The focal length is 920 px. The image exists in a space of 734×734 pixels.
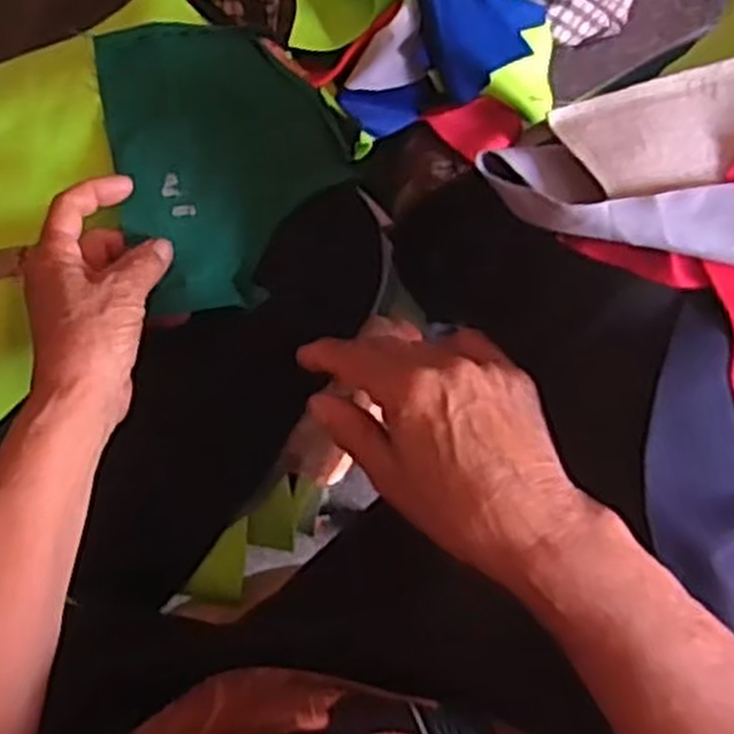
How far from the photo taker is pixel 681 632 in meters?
0.39

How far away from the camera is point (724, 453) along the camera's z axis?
438 mm

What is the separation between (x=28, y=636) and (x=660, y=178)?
0.33 metres

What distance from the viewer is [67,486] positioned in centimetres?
41.0

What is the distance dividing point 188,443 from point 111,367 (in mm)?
227

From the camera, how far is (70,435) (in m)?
0.41

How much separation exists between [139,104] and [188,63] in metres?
0.04

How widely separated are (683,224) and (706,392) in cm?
7.5

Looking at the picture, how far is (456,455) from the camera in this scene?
0.40 m

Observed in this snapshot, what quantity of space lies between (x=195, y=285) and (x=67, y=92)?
15.3 centimetres

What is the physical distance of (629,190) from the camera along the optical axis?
0.41m

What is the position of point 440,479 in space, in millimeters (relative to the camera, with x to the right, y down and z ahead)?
(27, 44, 402)

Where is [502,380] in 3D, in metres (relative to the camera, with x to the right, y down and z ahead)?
(0.056, 0.004, 0.431)

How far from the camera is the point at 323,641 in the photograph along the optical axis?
0.66m

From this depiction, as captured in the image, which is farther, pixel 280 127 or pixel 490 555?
pixel 280 127

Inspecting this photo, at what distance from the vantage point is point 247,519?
0.54m

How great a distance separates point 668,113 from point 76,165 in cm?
31.9

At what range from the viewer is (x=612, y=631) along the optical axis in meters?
0.39

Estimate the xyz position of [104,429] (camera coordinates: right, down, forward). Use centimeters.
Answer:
(-12.7, 3.0, 43.6)
